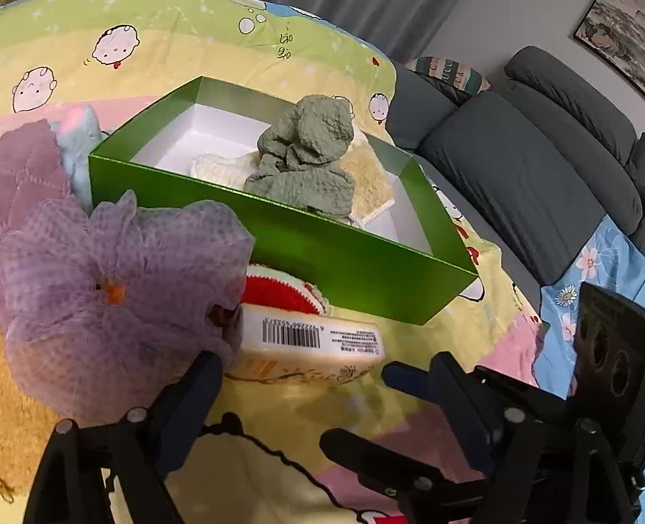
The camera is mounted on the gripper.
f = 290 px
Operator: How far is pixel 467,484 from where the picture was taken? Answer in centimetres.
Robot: around 7.1 cm
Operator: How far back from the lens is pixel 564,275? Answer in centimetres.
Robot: around 52.7 cm
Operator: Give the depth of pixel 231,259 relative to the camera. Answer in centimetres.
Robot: around 11.1 cm
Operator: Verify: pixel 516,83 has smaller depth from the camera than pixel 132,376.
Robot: no
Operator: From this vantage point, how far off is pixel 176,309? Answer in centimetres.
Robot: around 9.9 cm
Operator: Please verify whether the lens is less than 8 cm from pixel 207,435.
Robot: no
